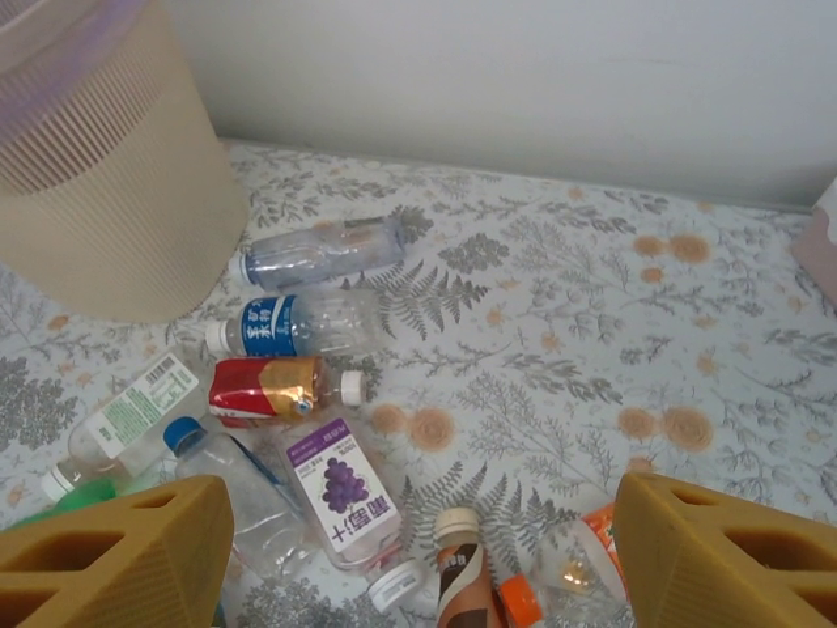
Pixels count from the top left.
With the camera turning rightward, would whatever is at the centre of the current view leave the shot later or earlier than the beige ribbed wastebasket near 123,203?
later
To centre the beige ribbed wastebasket near 123,203 in the shot, which way should the camera pan, right or left?
left
